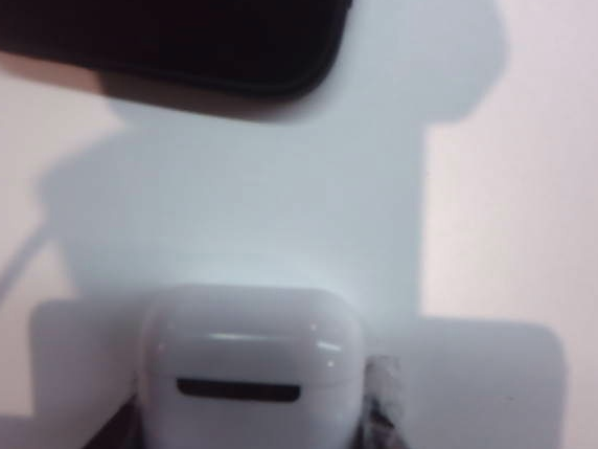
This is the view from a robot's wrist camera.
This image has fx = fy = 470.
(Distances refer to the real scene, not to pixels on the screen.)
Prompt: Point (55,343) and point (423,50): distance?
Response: 0.097 meters

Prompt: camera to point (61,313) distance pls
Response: 0.103 meters

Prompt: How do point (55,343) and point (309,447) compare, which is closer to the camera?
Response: point (309,447)

